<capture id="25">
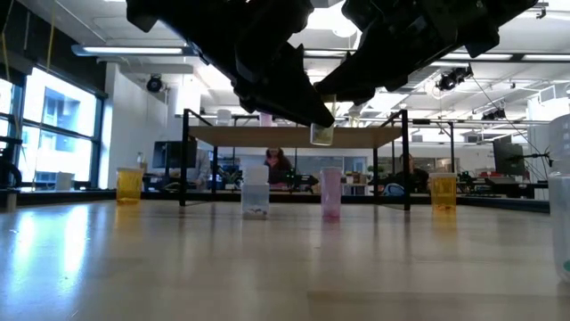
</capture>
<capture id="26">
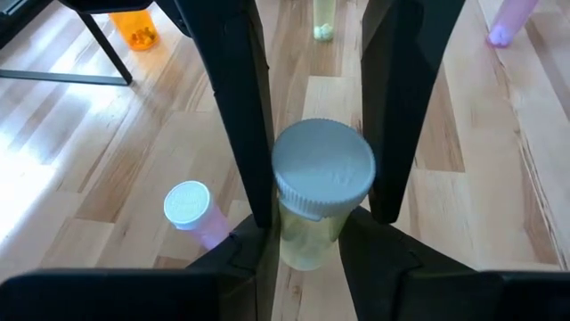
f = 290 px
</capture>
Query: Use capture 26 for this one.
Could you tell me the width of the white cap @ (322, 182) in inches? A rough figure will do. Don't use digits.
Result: One inch
